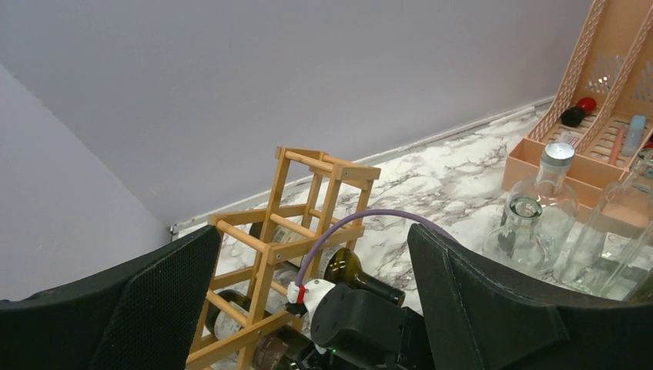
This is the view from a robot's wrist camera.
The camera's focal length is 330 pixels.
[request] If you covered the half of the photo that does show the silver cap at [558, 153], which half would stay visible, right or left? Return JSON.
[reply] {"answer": "left"}
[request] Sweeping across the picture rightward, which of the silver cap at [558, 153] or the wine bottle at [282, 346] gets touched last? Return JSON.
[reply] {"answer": "the silver cap"}
